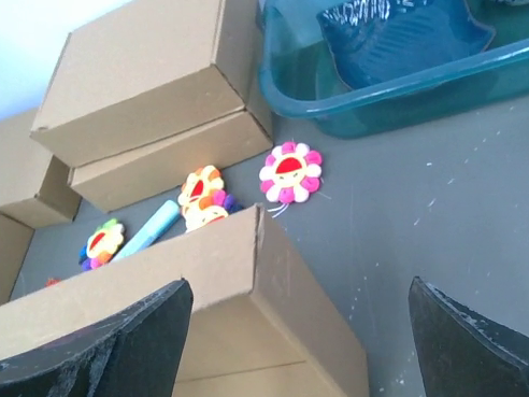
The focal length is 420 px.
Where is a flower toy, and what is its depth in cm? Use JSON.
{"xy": [291, 173], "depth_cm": 44.1}
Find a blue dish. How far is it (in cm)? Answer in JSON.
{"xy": [402, 29], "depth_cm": 45.8}
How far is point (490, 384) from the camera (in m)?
0.085
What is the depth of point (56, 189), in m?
0.569
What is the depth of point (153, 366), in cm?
11.2
